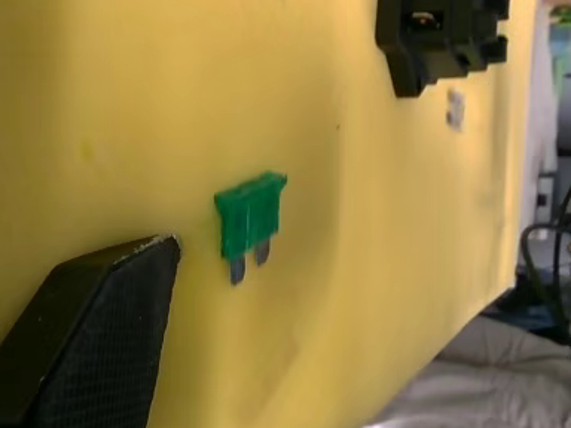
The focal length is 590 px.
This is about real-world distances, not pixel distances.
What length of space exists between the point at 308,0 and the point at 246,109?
0.122 feet

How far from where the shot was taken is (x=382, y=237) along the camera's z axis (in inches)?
7.87

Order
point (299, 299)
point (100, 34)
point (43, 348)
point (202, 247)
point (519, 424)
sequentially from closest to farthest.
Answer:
point (43, 348) < point (100, 34) < point (202, 247) < point (299, 299) < point (519, 424)

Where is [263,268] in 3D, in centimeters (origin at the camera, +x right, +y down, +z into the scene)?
(-0.5, 1.2, 12.9)

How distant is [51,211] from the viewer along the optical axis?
79 mm

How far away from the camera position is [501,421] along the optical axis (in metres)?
1.09

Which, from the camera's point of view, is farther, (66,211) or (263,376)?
(263,376)

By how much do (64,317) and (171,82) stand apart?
46 millimetres

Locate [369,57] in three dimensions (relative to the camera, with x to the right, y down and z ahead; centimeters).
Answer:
(2.6, -4.8, 17.5)

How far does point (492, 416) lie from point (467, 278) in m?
0.87

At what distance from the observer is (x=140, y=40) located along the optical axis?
0.301 feet

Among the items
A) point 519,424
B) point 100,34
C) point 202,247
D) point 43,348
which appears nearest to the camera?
point 43,348

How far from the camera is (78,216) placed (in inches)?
3.28

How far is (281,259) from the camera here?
0.14m

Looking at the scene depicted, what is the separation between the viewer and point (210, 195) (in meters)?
0.11

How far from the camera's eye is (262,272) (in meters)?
0.13

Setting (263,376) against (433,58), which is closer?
(263,376)

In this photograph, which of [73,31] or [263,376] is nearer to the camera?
[73,31]

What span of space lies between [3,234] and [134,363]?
2.4 cm

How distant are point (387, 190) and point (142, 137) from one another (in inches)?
4.77

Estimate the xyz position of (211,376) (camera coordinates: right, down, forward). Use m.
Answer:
(-0.014, 0.031, 0.115)

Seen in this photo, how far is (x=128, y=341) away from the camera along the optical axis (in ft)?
0.25

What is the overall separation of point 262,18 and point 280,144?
27 mm
